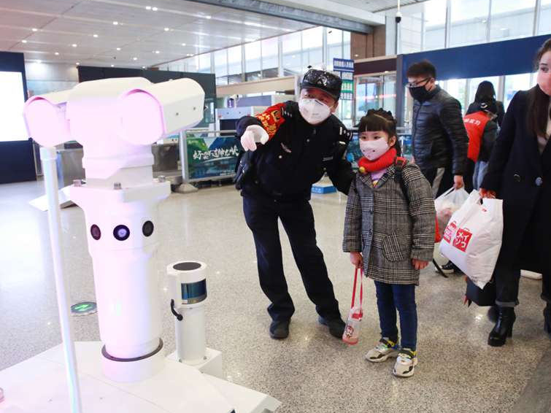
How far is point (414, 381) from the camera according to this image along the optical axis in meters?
1.92

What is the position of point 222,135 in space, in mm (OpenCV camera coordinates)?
(-1007, -1360, 8481)

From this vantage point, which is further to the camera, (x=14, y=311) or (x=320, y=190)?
(x=320, y=190)

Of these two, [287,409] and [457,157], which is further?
[457,157]

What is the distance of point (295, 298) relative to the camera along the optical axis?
2.85 m

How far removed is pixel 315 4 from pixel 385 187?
955cm

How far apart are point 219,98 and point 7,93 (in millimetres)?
7893

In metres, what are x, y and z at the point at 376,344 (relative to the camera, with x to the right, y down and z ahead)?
(0.51, 0.69, 2.26)

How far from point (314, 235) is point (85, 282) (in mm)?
1847

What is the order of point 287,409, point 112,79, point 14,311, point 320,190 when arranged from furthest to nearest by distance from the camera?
point 320,190 → point 14,311 → point 287,409 → point 112,79

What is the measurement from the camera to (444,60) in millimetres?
7500

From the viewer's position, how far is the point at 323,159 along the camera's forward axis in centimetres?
212

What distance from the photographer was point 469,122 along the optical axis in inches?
127

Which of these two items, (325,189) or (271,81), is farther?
(271,81)

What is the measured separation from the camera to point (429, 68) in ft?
9.70

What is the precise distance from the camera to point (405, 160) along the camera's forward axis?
1.92 metres

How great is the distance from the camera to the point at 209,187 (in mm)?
7985

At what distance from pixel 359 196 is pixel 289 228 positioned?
415 mm

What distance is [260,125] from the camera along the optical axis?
1843mm

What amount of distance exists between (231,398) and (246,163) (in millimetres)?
1272

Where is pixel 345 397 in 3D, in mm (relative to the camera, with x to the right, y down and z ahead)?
(282, 770, 1803)

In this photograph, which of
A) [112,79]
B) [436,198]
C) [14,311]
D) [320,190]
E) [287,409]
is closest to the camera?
[112,79]

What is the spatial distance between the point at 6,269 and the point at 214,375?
2853 millimetres
